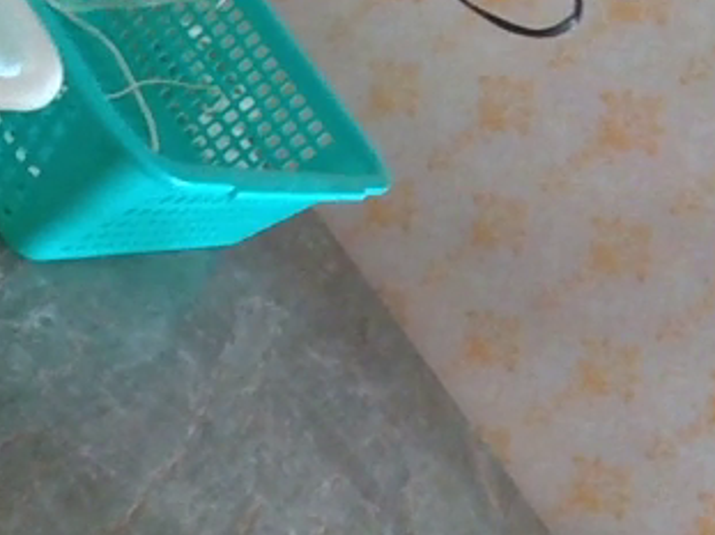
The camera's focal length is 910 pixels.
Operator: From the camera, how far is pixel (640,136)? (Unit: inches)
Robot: It's roughly 27.3 in from the lens.
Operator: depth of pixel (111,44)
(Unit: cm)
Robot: Around 59.7 cm.
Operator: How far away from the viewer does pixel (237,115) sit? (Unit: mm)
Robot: 594 mm or so.
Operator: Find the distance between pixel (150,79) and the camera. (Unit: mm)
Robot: Around 606 mm.
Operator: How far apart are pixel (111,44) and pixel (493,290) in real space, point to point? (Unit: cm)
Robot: ~35.3 cm
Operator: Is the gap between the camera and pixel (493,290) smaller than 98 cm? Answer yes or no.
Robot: Yes
